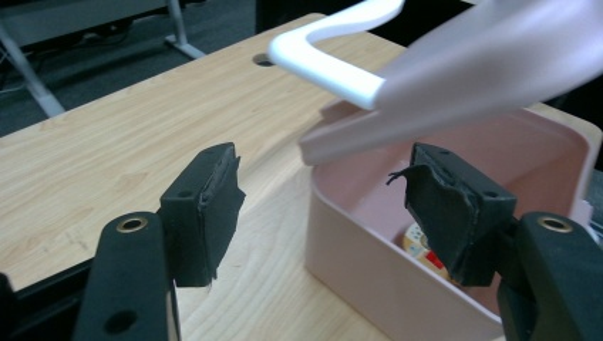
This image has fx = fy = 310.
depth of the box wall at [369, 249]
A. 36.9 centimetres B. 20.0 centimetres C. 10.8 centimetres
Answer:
B.
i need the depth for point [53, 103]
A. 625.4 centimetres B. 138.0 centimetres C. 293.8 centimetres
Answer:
B.
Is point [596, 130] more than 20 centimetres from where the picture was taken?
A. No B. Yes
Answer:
B.
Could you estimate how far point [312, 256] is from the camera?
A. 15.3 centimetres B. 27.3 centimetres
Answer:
B.
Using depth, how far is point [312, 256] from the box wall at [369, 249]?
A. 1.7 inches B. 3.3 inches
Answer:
B.
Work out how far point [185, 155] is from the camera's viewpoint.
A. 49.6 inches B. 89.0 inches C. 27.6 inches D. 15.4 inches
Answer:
D.
